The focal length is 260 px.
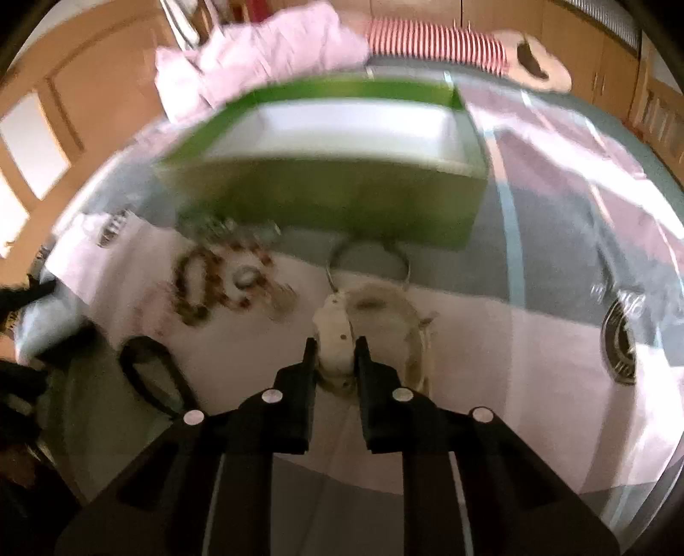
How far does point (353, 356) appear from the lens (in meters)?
0.105

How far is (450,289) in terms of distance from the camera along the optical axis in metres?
0.168

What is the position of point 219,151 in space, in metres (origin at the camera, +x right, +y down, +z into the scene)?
(-0.141, -0.152, 0.266)

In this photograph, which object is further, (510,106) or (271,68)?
(271,68)

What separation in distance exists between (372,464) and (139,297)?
229 mm

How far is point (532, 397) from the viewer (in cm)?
11.9

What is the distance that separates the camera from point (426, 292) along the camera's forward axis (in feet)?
0.555

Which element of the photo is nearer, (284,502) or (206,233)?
(284,502)

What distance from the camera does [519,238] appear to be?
0.608 ft

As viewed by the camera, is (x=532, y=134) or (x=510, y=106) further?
(x=510, y=106)

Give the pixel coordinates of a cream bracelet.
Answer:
(337, 338)

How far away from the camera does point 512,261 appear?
17.4 centimetres

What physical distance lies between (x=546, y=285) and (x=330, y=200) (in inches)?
7.05

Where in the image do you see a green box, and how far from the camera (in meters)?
(343, 205), 0.178 meters

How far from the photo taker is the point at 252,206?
0.202 metres

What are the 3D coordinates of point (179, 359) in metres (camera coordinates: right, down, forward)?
(-0.114, 0.058, 0.158)

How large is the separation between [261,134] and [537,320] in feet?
1.261

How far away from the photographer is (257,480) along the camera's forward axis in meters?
0.043

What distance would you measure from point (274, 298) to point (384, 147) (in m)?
0.210
